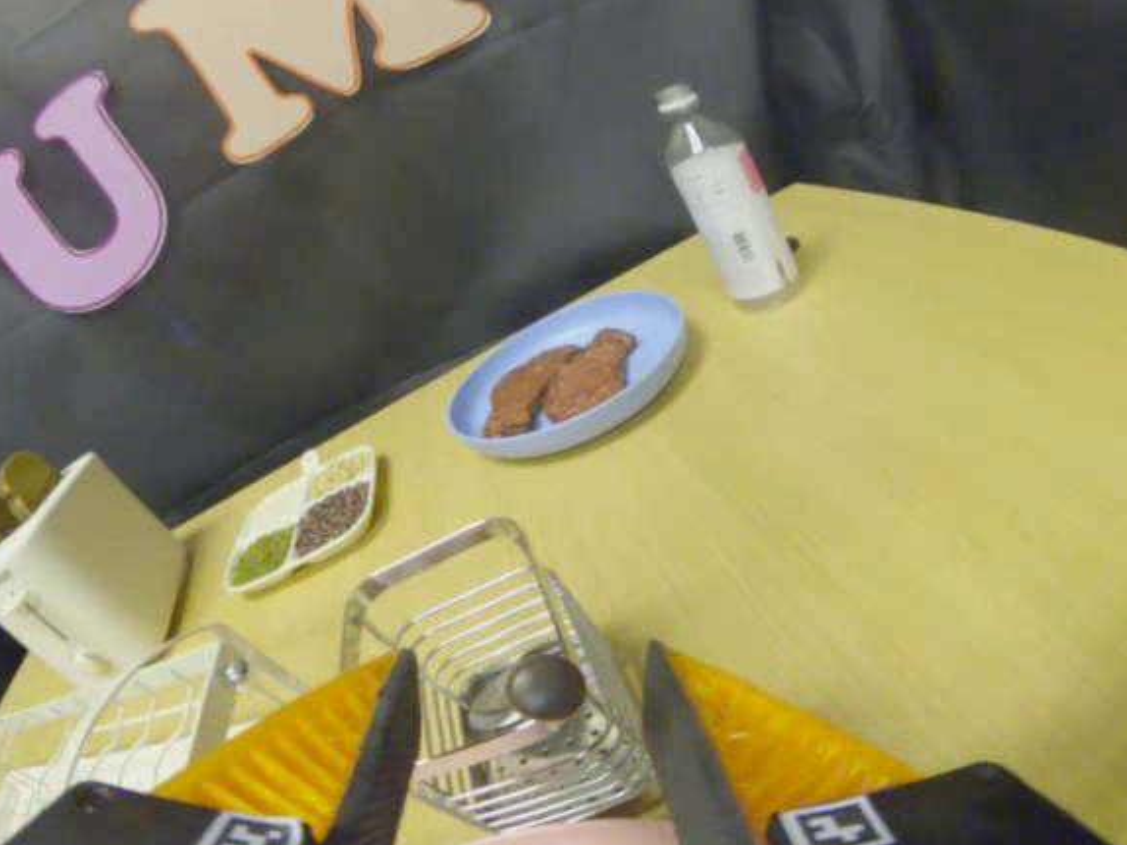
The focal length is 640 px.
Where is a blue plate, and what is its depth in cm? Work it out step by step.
Position in the image: (643, 313)
Opposite edges: (455, 435), (683, 320)
Size in the image = sqrt((683 - 455)^2 + (435 - 320)^2) = 255 px
True size: about 19.3 cm
Depth = focal length * true size / size in the image = 640 * 19.3 / 255 = 48.4 cm
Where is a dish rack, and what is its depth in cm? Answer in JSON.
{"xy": [468, 602], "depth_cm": 32.0}
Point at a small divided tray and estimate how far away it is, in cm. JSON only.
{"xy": [303, 509], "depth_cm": 49.9}
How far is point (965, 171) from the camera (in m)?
0.677
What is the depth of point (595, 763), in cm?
17.1
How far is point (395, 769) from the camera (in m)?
0.105
